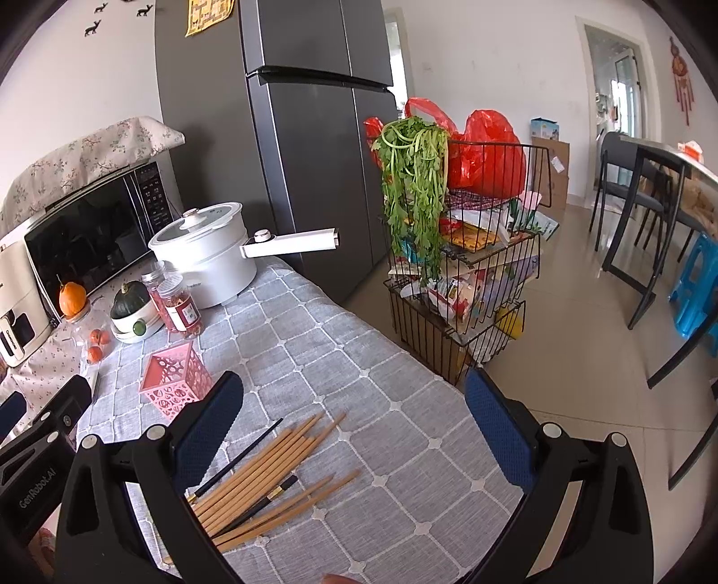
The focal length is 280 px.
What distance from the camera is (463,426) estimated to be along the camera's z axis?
274mm

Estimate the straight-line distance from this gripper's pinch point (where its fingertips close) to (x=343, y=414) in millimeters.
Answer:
220

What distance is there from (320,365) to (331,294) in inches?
20.90

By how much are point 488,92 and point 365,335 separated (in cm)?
259.5

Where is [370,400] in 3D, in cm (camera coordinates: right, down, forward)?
(2.1, 13.0, 33.2)

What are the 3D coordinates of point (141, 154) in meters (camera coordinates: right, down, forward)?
(-0.559, -0.374, 0.489)

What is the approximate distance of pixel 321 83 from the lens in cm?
63.8

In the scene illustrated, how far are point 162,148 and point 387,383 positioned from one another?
30.67 inches

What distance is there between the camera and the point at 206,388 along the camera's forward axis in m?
0.326

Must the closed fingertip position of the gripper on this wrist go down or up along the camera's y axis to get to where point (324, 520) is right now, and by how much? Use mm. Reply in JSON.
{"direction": "down", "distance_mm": 185}

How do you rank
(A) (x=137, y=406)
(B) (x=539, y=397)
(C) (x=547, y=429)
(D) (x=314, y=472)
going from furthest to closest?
1. (B) (x=539, y=397)
2. (A) (x=137, y=406)
3. (D) (x=314, y=472)
4. (C) (x=547, y=429)

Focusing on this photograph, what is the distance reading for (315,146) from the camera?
0.695 m

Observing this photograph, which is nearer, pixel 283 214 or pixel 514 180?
pixel 514 180

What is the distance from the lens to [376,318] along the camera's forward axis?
94.2 cm

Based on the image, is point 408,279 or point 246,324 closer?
point 246,324

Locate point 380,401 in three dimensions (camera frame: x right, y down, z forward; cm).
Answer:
(3.3, 13.1, 32.7)

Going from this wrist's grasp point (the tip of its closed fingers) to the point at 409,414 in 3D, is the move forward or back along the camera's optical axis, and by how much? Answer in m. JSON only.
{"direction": "forward", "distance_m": 0.175}

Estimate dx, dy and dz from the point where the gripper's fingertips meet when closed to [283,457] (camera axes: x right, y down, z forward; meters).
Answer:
(-0.082, 0.148, 0.144)

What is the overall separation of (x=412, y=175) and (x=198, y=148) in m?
0.753

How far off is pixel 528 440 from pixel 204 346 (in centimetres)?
52.1

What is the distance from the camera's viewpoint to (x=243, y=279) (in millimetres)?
578

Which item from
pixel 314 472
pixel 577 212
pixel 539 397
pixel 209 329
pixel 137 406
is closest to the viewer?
pixel 314 472

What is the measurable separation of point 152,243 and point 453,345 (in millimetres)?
683

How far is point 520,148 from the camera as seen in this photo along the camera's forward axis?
1.135 ft

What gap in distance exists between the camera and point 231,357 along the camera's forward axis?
1.412 feet

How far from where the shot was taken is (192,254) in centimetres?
47.0

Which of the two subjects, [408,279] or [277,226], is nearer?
[408,279]
